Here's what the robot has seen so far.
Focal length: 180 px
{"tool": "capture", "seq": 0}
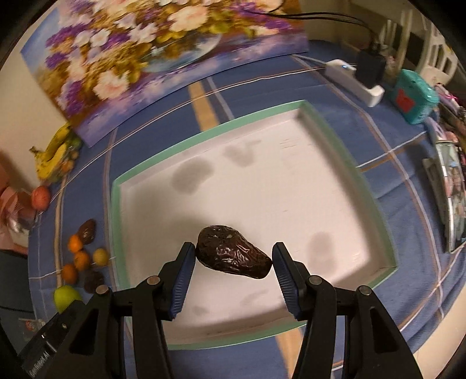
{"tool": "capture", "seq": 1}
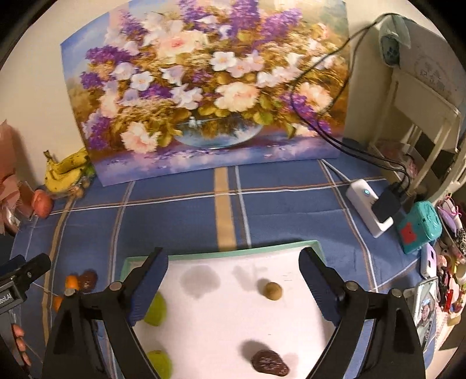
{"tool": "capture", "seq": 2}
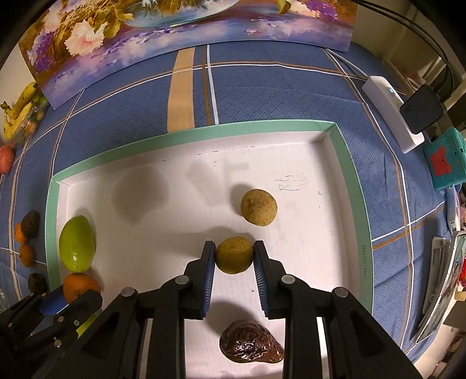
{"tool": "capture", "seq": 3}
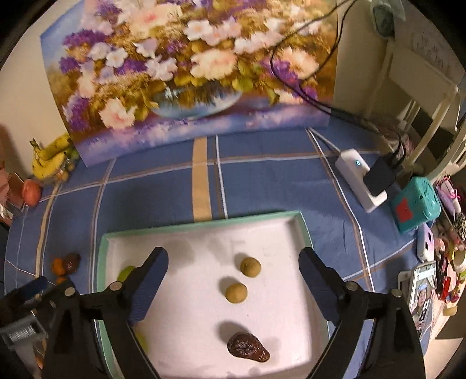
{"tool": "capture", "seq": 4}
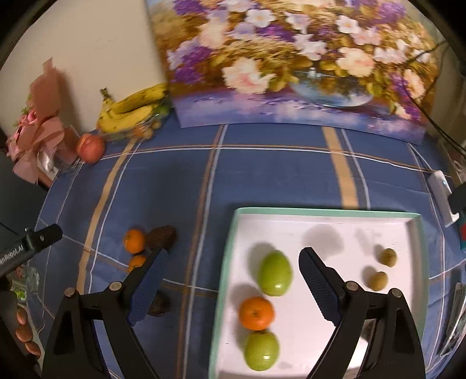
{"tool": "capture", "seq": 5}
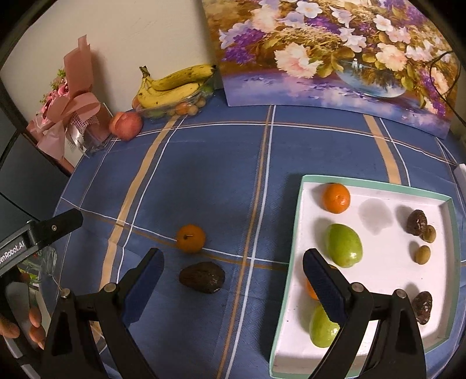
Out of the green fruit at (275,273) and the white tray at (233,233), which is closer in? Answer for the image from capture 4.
green fruit
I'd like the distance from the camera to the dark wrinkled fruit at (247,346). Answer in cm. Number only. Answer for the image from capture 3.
14.7
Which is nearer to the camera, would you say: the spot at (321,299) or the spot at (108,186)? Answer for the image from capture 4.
spot at (321,299)
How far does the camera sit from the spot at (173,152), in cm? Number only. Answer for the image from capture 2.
14.2
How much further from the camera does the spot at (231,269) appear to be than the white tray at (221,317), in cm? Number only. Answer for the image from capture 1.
4.3
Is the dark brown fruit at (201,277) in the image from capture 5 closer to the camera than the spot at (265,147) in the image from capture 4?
Yes.
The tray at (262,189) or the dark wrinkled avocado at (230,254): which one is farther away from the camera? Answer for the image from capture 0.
tray
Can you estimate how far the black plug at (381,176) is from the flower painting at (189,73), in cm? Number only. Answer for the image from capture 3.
35.2
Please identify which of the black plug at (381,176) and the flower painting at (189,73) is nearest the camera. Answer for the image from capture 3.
black plug
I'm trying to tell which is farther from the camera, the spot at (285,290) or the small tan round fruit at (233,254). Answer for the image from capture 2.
small tan round fruit at (233,254)
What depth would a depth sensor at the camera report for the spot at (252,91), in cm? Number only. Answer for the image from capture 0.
26.0
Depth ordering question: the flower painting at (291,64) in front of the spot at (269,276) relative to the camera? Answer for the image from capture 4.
No.
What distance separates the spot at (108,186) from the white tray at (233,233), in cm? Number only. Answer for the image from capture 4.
29.9
